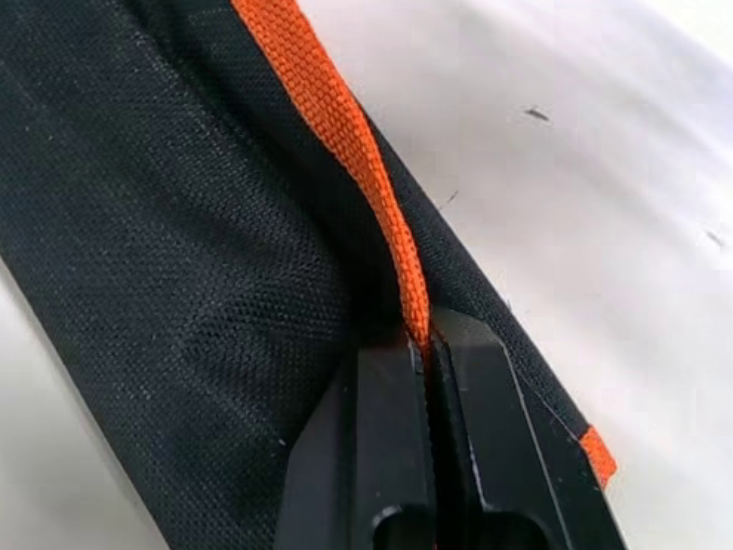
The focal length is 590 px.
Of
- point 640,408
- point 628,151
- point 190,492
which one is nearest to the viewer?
point 190,492

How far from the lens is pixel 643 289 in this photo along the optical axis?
0.460 feet

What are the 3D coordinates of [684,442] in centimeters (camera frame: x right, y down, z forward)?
(6.6, 3.5, 12.1)

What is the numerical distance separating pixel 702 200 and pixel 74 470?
16.7 centimetres

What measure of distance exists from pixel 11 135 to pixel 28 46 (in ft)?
0.053

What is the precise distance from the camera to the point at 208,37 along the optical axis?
97 mm

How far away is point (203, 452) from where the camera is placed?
3.21 inches

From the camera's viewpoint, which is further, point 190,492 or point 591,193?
point 591,193

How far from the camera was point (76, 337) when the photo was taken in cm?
9.0

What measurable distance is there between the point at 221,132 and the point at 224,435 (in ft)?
0.157

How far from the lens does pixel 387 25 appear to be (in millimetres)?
158

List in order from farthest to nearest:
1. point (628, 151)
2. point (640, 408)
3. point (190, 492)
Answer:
point (628, 151), point (640, 408), point (190, 492)

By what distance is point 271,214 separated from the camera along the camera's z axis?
0.093 metres

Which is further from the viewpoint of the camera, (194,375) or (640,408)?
(640,408)

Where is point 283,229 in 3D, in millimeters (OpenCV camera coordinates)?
(-13, -7, 92)

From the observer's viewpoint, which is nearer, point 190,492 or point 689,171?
point 190,492

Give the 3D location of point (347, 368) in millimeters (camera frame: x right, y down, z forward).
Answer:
(-2, 12, 74)

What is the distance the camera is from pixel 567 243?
14.1cm

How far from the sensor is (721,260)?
0.154 m

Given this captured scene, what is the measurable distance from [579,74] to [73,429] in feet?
0.533

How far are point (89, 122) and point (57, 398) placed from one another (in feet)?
0.150

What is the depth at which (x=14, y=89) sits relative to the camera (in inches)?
3.88
